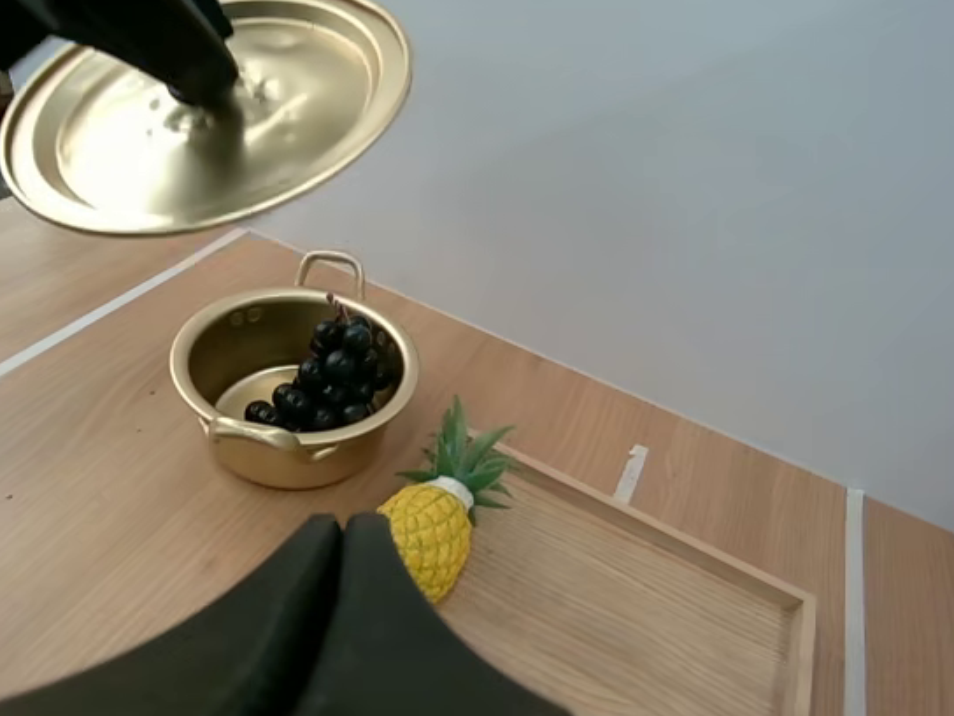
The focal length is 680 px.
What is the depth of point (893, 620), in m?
0.450
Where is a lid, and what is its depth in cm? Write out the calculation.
Location: (100, 151)
Endpoints: (13, 192), (403, 32)
Size in pixels = sqrt((403 - 13)^2 + (192 - 32)^2) = 422 px
Physical size: about 16.9 cm
Depth = focal length * physical size / size in pixels = 680 * 16.9 / 422 = 27.2 cm
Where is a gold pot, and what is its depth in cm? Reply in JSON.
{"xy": [246, 343], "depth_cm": 52.2}
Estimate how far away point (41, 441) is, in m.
0.464
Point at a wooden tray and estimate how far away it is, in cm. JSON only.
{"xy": [674, 646], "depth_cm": 40.3}
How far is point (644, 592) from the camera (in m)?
0.430
